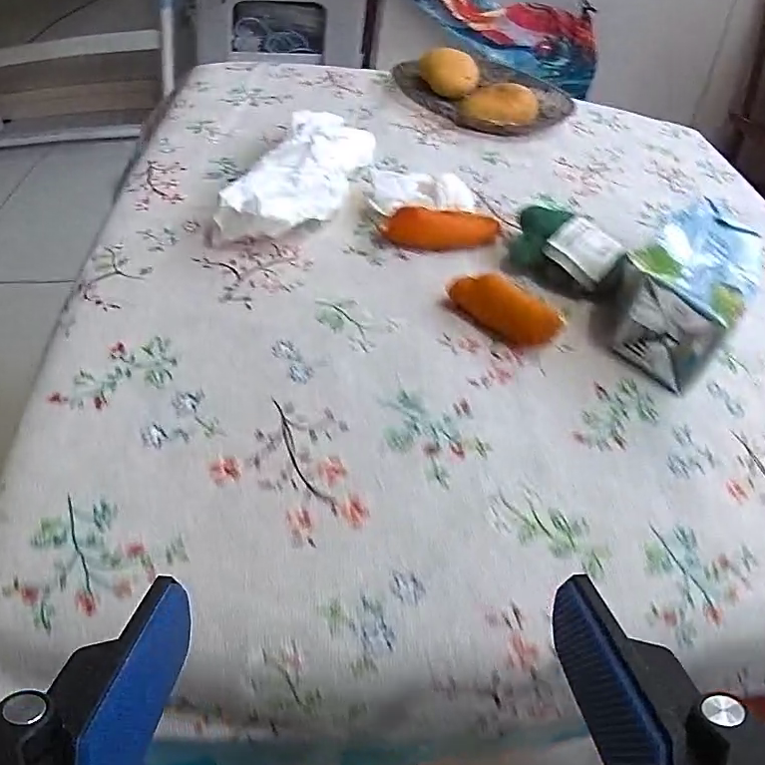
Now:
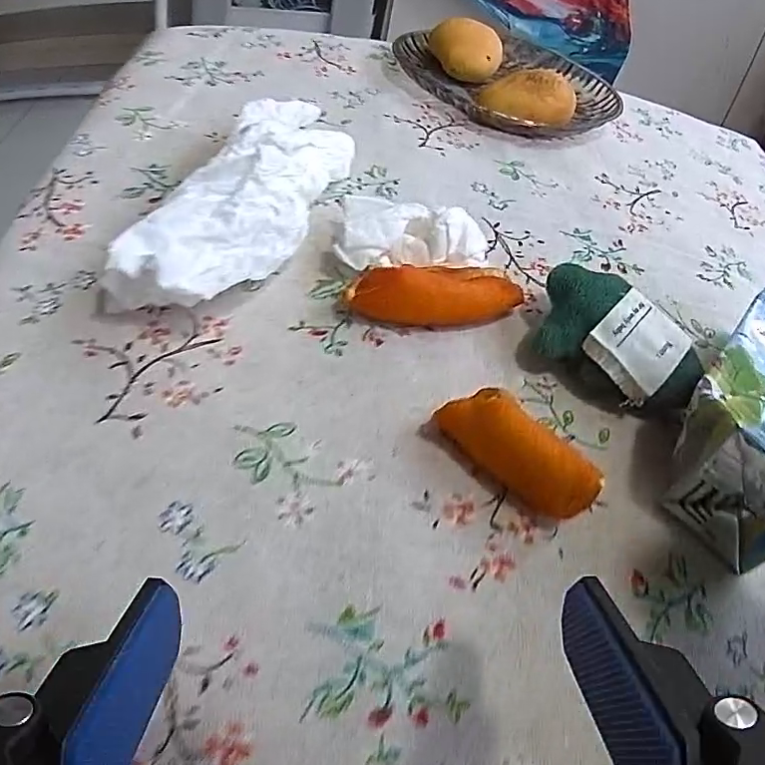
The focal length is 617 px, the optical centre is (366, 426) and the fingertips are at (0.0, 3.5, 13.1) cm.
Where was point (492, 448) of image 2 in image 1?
[487, 305]
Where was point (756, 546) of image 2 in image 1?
[685, 368]
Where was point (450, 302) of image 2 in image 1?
[451, 231]
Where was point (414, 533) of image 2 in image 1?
[441, 356]
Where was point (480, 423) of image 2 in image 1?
[477, 290]
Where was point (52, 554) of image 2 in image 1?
[197, 371]
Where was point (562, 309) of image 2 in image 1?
[529, 232]
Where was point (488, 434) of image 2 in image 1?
[483, 297]
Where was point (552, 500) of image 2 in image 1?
[531, 332]
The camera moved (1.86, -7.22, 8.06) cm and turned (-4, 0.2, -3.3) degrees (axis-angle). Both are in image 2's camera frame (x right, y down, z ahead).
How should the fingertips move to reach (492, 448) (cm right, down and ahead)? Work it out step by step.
In image 1: (487, 305)
Lens distortion: small
Corrected for the turn = (487, 305) rotated by (4, -0.2, 3.3) degrees = (495, 267)
Shift in y = 267 - 448 = -181 px
Pixels from centre = 267 - 426 = -159 px
Depth = (focal length * move down - pixels from centre * move ahead) / shift = (617 * (-7.22) - (-159) * 8.06) / (-181) = (-4454.74 - (-1281.54)) / (-181) = -3173.2 / (-181) = 17.5 cm
Right of the camera = (x - centre x) * depth / focal length = (492 - 366) * 17.5 / 617 = 3.6 cm
Down from the camera = (y - centre y) * depth / focal length = (448 - 426) * 17.5 / 617 = 0.6 cm
Offset = (right, down, depth) - fingertips = (3.6, 0.6, 17.5) - (0.0, 3.5, 13.1) = (3.6, -2.9, 4.4) cm
Would closing now pinch that exact spot? no
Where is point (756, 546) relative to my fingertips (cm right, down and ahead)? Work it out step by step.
In image 1: (685, 368)
Lens distortion: too large to triangulate
Depth ~ 15.9 cm
Right of the camera ~ 12.0 cm
Down from the camera ~ 3.7 cm
Offset = (right, down, depth) - fingertips = (12.0, 3.7, 15.9) - (0.0, 3.5, 13.1) = (12.0, 0.2, 2.8) cm
Would closing now pinch that exact spot? no
